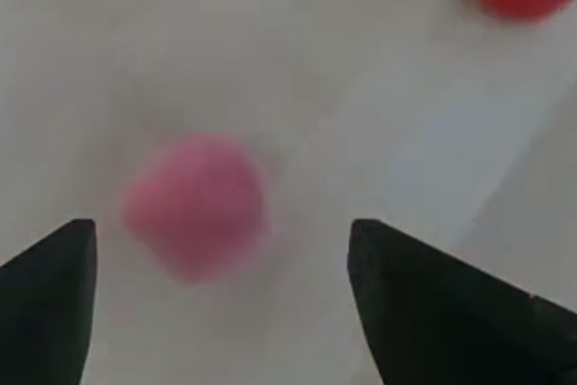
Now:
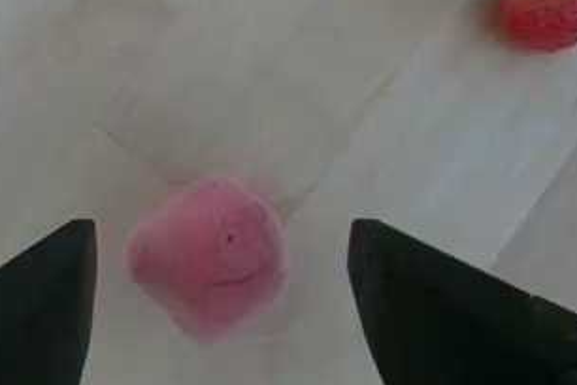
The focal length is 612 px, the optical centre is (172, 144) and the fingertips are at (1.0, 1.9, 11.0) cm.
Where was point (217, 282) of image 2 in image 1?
[206, 230]
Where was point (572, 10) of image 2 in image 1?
out of view
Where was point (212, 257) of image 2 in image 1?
[202, 208]
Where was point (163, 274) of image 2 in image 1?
[155, 224]
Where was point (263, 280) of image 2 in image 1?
[250, 227]
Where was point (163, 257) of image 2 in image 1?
[155, 209]
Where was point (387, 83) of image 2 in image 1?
[375, 49]
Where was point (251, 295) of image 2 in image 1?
[239, 241]
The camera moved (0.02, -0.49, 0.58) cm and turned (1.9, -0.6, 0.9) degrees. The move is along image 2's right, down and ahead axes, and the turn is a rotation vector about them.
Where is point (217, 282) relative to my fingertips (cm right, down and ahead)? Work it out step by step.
In image 1: (206, 230)
Lens distortion: small
Without the rotation = (206, 230) rotated by (-1.9, 0.6, -0.9) degrees = (214, 250)
Parallax in y = 250 - 282 = -32 px
Pixels from centre = 250 - 144 = 106 px
Depth = (focal length × move down - pixels from centre × move ahead) / parallax = (612 × (-0.49) - 106 × 0.58) / (-32) = (-299.88 - 61.48) / (-32) = -361.36 / (-32) = 11.3 cm
Right of the camera = (x - centre x) × depth / focal length = (217 - 172) × 11.3 / 612 = 0.8 cm
Down from the camera = (y - centre y) × depth / focal length = (282 - 144) × 11.3 / 612 = 2.5 cm
Offset = (right, down, depth) - fingertips = (0.8, 2.5, 11.3) - (1.0, 1.9, 11.0) = (-0.2, 0.6, 0.3) cm
If I closed now, would that point be between the fingertips? yes
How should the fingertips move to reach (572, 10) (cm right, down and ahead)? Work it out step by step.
In image 1: out of view, so can't triangulate
Depth ≈ 12.9 cm
Right of the camera = (x - centre x) × depth / focal length = (572 - 172) × 12.9 / 612 = 8.4 cm
Down from the camera = (y - centre y) × depth / focal length = (10 - 144) × 12.9 / 612 = -2.8 cm
Offset = (right, down, depth) - fingertips = (8.4, -2.8, 12.9) - (1.0, 1.9, 11.0) = (7.4, -4.7, 1.9) cm
If I closed now, would that point be between the fingertips? no
